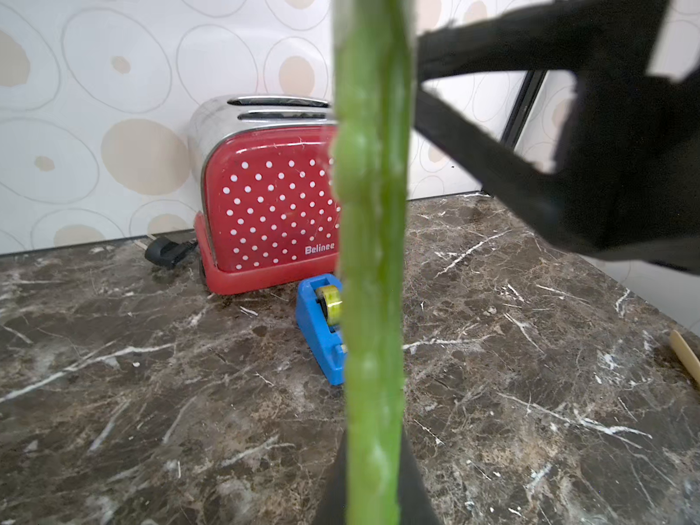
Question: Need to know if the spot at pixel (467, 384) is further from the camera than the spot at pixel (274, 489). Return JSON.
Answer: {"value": true}

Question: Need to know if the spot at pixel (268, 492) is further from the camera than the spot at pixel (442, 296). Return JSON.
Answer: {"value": false}

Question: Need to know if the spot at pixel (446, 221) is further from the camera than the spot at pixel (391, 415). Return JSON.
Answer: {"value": true}

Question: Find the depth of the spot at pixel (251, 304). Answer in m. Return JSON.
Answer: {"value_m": 0.395}

